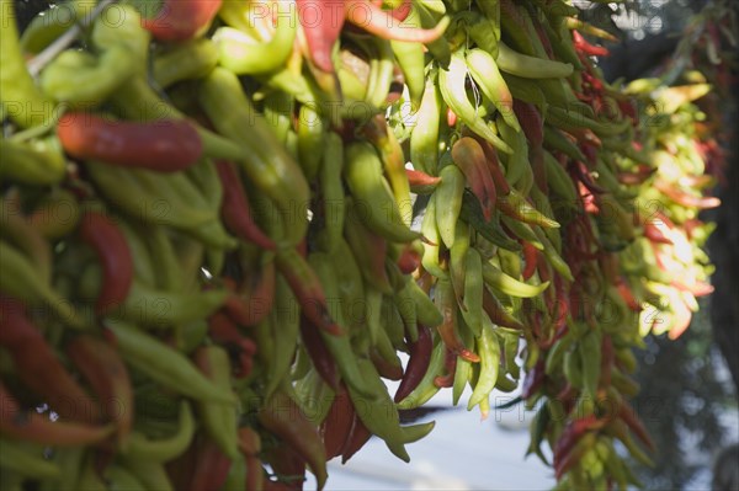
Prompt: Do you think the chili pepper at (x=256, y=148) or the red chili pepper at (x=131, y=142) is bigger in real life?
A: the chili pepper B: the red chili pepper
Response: A

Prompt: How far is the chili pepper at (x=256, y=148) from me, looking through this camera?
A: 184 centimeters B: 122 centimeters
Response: B

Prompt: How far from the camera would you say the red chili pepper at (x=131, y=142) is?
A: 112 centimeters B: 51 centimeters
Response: A

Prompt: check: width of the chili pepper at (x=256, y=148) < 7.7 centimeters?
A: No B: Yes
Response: B

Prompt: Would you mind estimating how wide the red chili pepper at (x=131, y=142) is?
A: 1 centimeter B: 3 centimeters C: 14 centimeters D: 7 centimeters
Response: B

